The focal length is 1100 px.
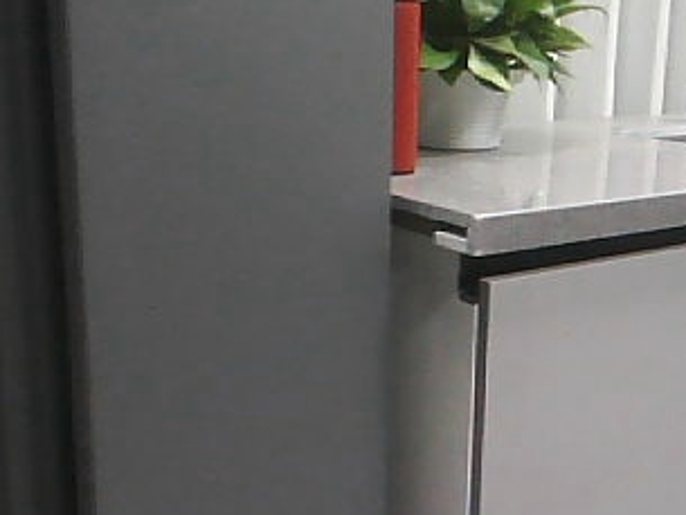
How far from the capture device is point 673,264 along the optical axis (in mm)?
1272

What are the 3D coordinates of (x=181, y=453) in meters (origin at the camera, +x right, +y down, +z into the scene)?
(-0.116, 0.141, 0.797)

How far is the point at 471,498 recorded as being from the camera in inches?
44.02

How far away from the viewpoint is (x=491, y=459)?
1128 mm

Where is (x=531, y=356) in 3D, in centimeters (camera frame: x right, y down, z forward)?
(20.0, 10.5, 115.0)

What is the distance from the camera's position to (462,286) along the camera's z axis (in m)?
1.10

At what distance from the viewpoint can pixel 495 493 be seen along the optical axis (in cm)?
113.6

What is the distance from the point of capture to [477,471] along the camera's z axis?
3.662ft

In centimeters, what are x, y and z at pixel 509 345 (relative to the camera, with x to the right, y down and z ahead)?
(17.3, 9.1, 113.0)

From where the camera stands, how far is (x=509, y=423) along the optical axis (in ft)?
3.73

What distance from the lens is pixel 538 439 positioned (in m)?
1.17

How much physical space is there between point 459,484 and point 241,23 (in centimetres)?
54.1

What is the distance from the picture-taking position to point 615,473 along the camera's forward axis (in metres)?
1.25
